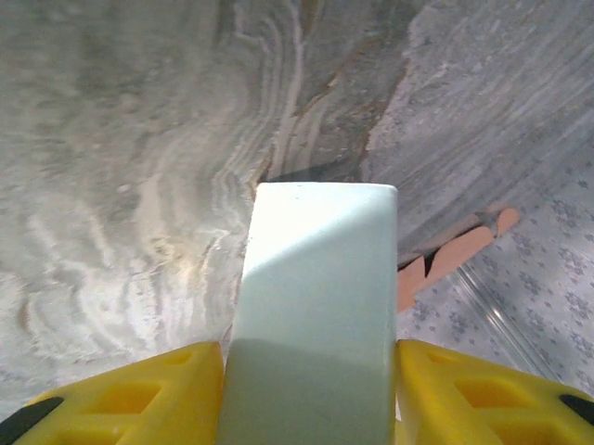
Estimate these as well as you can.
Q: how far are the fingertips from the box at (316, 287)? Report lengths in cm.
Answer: 2 centimeters.
